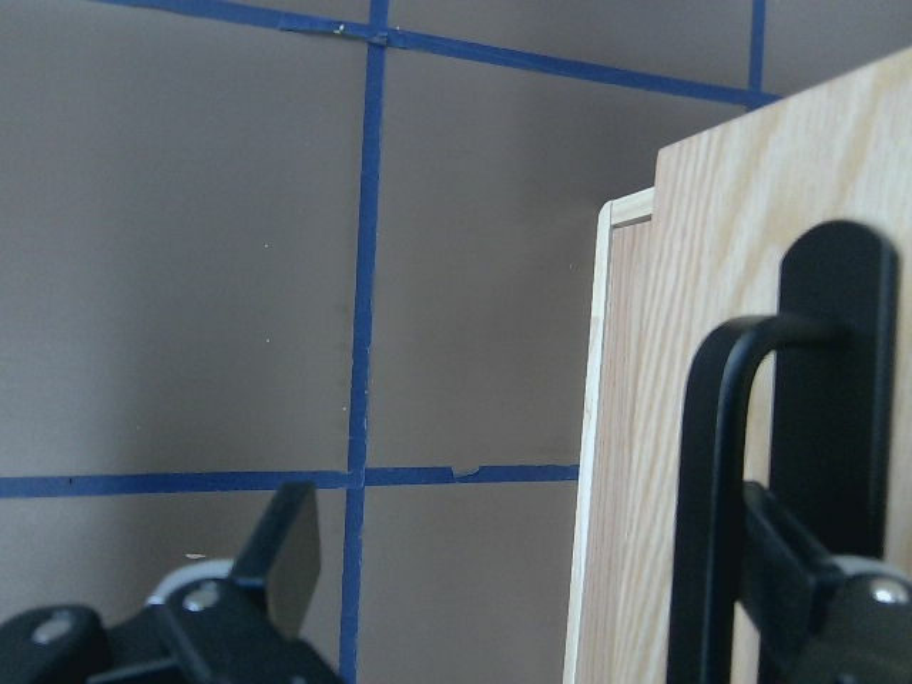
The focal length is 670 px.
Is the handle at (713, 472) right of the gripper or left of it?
Right.
